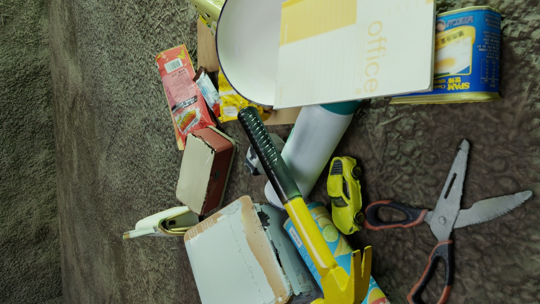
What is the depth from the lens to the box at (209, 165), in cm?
78.2
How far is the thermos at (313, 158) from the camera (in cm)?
53.2
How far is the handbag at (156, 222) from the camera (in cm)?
89.2
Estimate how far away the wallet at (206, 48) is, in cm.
77.0
